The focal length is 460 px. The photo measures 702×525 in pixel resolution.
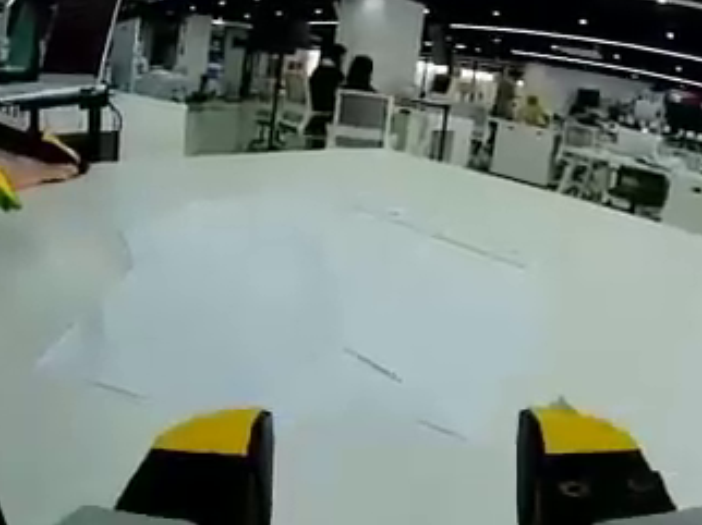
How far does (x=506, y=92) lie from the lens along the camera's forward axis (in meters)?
4.946

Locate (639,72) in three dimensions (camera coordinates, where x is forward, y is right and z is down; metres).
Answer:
(4.378, 3.496, -2.240)

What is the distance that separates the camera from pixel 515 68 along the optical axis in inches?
196.52

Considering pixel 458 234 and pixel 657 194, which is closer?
pixel 458 234

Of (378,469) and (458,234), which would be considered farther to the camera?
(458,234)

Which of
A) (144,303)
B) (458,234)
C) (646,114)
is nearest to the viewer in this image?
(144,303)

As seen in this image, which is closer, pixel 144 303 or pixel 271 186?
pixel 144 303

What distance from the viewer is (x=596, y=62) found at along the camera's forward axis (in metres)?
4.552

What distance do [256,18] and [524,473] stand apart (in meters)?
5.279

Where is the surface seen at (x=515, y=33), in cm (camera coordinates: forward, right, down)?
(481.5, 199.3, -278.5)

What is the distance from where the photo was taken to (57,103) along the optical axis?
0.763 meters

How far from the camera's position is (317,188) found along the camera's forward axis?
812 millimetres

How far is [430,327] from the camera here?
1.279 feet

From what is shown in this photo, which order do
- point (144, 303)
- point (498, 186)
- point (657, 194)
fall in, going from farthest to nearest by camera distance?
point (657, 194) > point (498, 186) > point (144, 303)

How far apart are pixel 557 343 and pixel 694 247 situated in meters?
0.665

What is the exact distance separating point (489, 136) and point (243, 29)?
321.8 cm

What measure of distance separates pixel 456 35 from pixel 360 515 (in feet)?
18.874

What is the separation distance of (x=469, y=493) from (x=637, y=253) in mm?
638

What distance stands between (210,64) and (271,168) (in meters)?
4.444

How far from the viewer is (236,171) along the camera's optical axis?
0.872 metres

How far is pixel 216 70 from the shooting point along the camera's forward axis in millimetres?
4658

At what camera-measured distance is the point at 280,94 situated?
4.184 metres

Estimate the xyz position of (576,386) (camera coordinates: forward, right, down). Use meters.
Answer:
(0.311, 0.169, 0.100)
